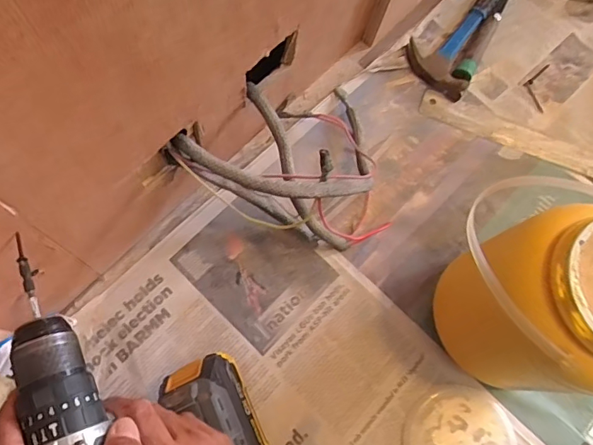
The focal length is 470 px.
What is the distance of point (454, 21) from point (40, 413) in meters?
0.668

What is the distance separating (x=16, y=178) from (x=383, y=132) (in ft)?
1.461

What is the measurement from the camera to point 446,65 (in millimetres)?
640

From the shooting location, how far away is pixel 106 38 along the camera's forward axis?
0.899 feet

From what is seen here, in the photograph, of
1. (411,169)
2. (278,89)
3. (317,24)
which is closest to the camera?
(317,24)

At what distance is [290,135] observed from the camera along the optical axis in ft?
1.955

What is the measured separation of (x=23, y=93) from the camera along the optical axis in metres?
0.253

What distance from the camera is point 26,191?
0.321 m

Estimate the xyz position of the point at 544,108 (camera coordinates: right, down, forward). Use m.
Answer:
(0.330, -0.152, 0.651)

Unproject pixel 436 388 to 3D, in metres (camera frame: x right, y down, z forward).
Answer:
(0.154, 0.184, 0.534)

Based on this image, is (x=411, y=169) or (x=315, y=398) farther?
(x=411, y=169)

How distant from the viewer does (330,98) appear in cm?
62.0

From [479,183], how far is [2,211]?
0.546m

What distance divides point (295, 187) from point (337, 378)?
22.9 centimetres

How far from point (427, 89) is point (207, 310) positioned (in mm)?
406

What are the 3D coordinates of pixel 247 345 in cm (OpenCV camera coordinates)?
(-5.4, 13.5, 52.0)

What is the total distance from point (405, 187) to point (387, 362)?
0.707 feet

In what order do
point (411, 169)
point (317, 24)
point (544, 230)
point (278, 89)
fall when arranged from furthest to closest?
point (411, 169) > point (278, 89) > point (317, 24) > point (544, 230)

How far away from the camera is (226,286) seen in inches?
21.29

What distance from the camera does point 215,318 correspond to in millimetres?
528

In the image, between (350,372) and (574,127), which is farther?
(574,127)

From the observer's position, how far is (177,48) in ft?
1.102

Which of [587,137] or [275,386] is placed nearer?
[275,386]
